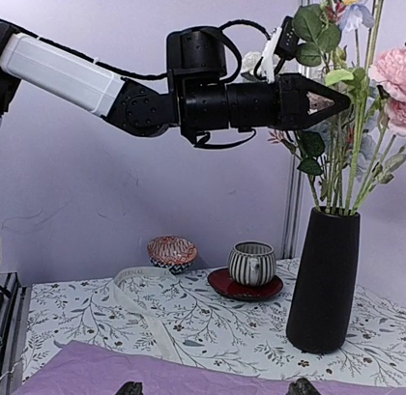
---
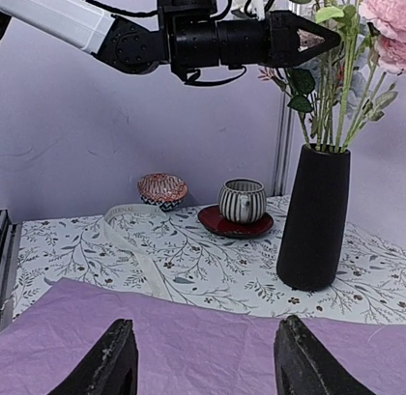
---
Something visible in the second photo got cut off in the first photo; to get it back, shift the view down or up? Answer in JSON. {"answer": "down"}
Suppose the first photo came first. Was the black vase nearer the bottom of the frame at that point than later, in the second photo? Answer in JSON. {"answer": "yes"}
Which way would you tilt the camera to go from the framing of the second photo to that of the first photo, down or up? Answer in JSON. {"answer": "up"}
